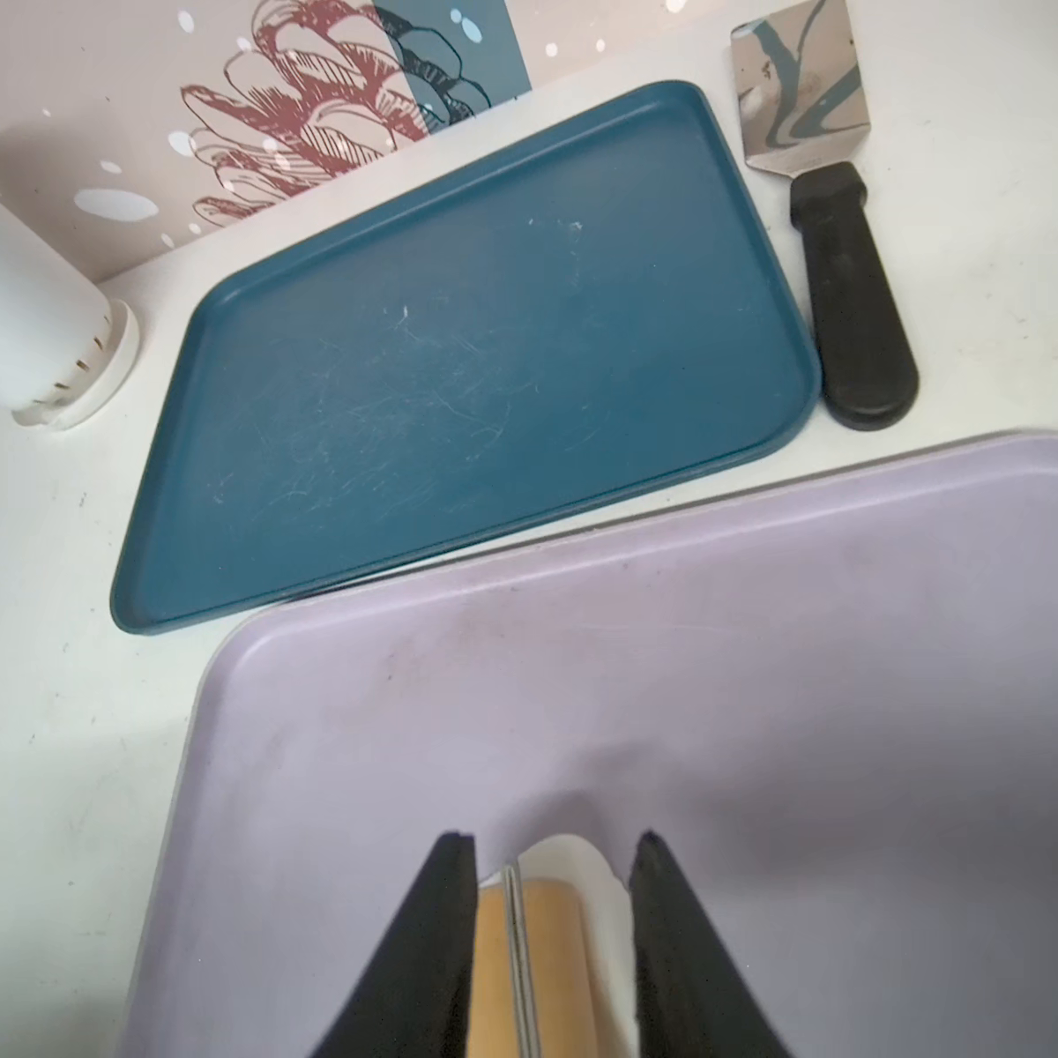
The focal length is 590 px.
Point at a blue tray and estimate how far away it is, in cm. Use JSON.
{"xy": [529, 346], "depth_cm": 31.4}
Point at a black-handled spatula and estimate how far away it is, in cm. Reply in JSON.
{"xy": [793, 53], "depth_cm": 34.6}
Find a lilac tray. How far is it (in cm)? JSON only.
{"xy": [928, 685], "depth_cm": 19.0}
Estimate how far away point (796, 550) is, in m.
0.22
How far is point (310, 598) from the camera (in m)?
0.29
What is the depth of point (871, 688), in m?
0.19
